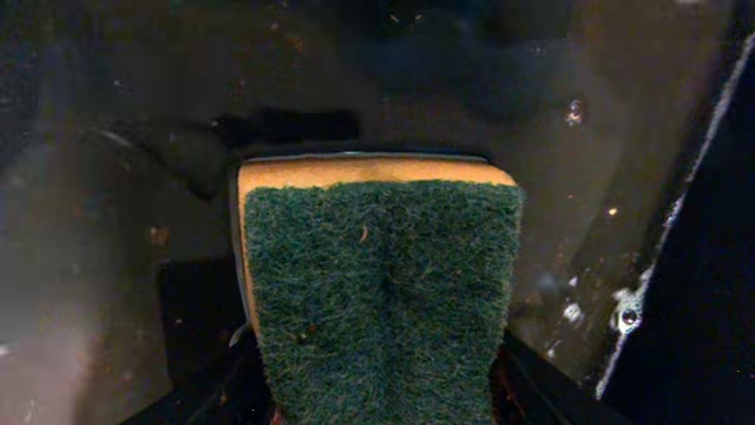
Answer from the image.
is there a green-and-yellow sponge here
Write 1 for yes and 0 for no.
1

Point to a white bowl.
The camera can't see the white bowl from here.

